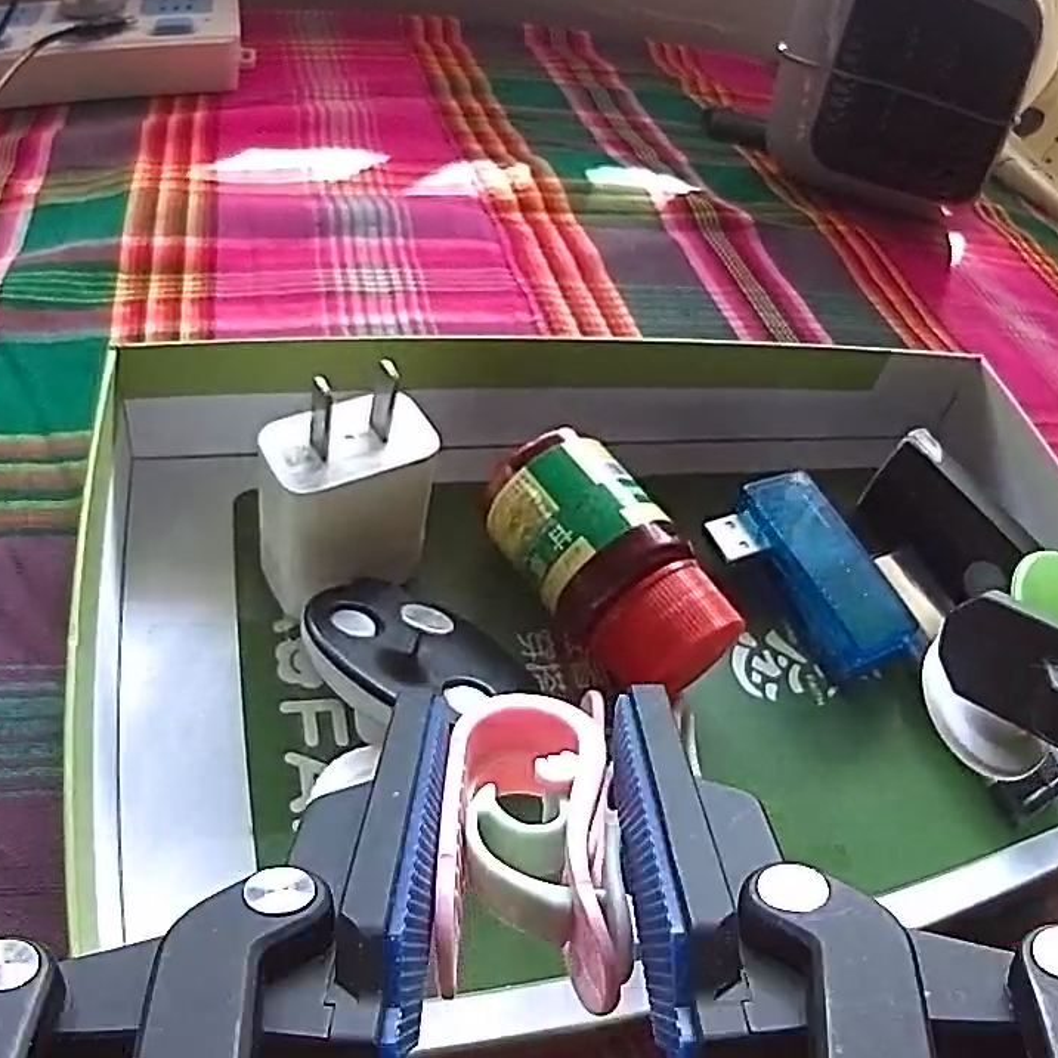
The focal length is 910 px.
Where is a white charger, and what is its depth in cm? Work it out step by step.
Pixel: (347, 472)
Edge pixels: (258, 509), (432, 467)
Size in the image = sqrt((432 - 258)^2 + (509 - 467)^2) = 179 px
Actual size ≈ 3.4 cm
Distance from the camera = focal length * actual size / size in the image = 910 * 3.4 / 179 = 17.3 cm
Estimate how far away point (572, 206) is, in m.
0.330
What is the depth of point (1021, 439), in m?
0.234
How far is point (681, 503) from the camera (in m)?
0.231
